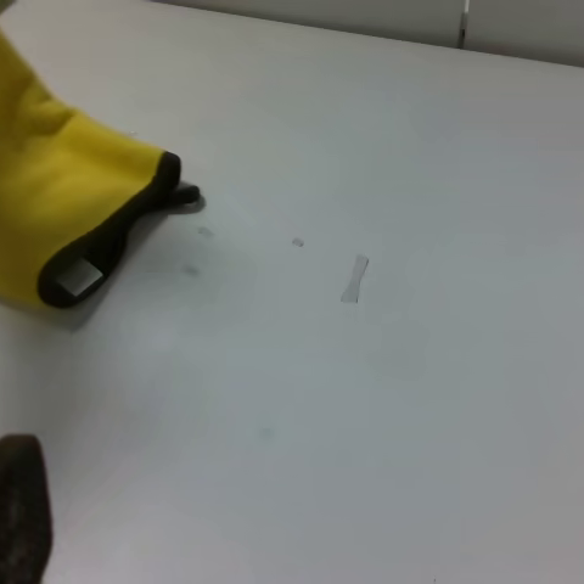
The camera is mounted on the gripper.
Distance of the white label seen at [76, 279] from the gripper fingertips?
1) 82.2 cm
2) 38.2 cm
2)
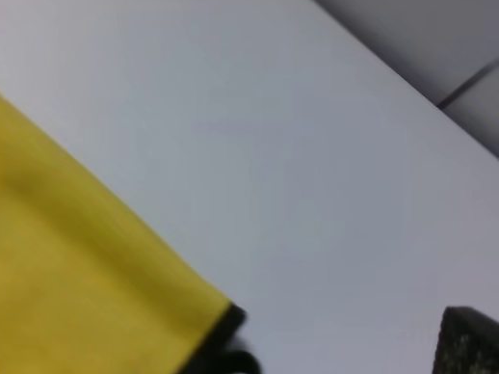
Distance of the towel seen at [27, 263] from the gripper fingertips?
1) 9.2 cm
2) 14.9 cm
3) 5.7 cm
2)
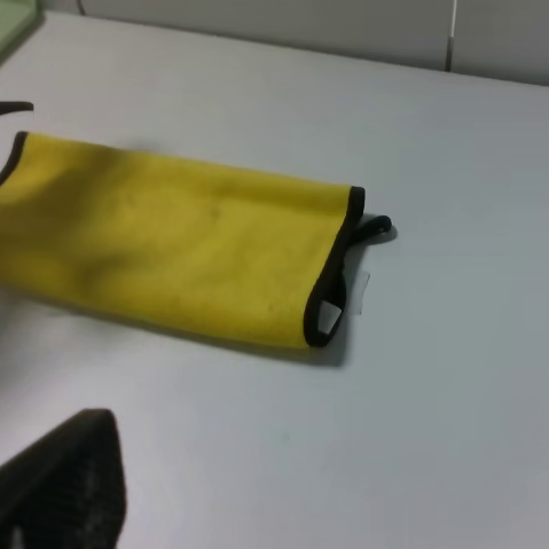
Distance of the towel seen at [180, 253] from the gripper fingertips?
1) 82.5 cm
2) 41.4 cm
2)
